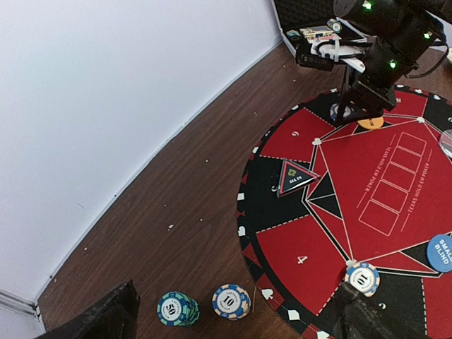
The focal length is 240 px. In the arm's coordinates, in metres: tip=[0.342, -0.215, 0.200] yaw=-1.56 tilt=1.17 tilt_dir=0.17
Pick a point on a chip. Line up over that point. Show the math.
Chip: pixel (363, 277)
Going straight down, the gripper lands at: (292, 327)
Offset right in the image: about 0.085 m
Offset up in the image: about 0.041 m
Image right, in the arm's axes = (cos(yaw), sin(yaw)) = (cos(-1.56), sin(-1.56)) = (0.011, -1.000)
Image up, in the arm's axes = (-sin(yaw), cos(yaw)) = (1.000, 0.011)
Move = offset right * image right + offset up * image up = 0.085 * (0.011, -1.000) + 0.041 * (1.000, 0.011) = (0.042, -0.085) m
New position = tip + move = (0.342, -0.215) + (0.042, -0.085) = (0.384, -0.300) m
Distance to move = sqrt(0.042^2 + (-0.085)^2) = 0.095 m
Lined up before moving (within 0.02 m)? 0.095 >= 0.02, so no
